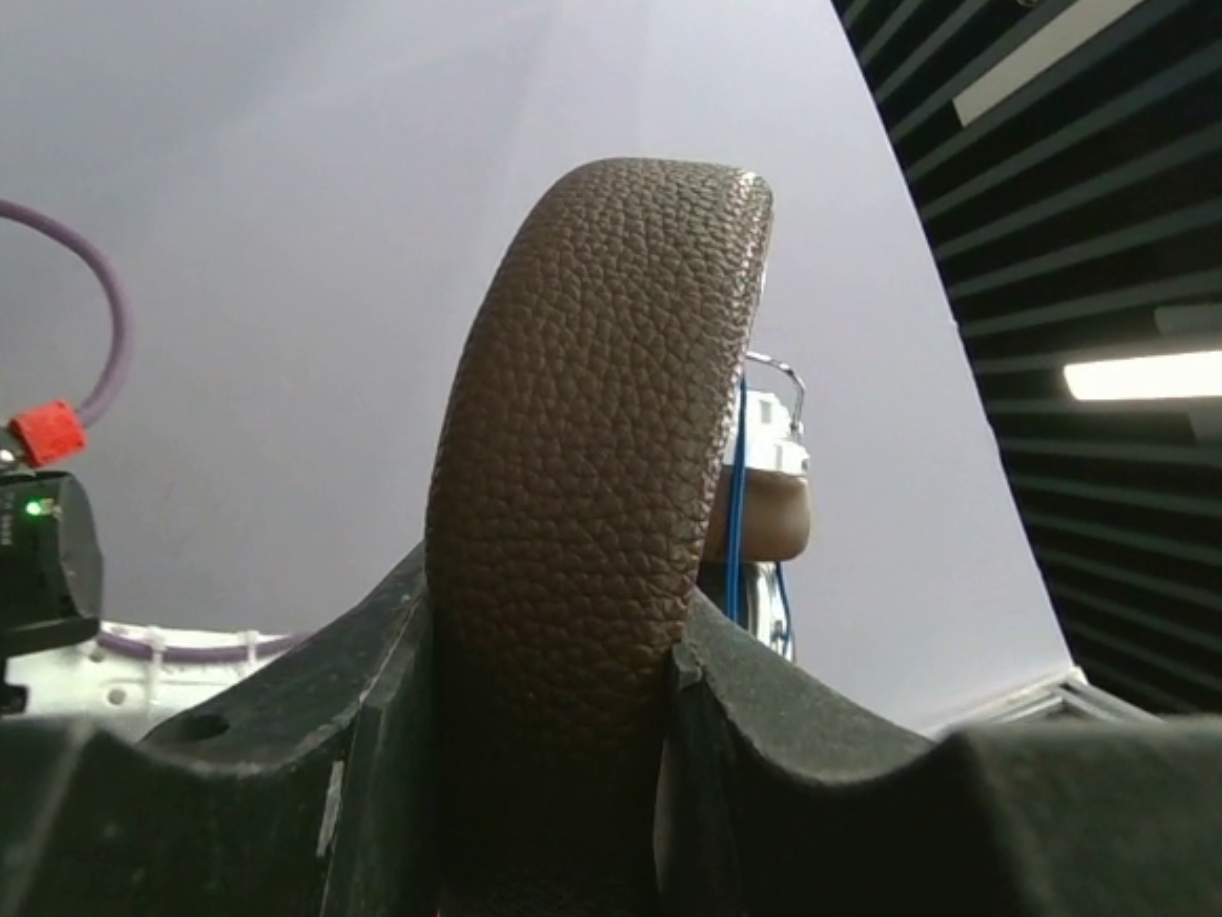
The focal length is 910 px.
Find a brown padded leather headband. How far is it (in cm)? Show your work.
Pixel: (583, 438)
Endpoints: (428, 514), (700, 561)
Size in the image = √((700 − 428)² + (561 − 514)²) = 276 px
Actual size ≈ 3.1 cm
Depth = focal length × actual size ÷ size in the image = 910 × 3.1 ÷ 276 = 10.2 cm
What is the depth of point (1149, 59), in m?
2.052
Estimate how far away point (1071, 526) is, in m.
3.207
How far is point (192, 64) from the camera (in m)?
0.876
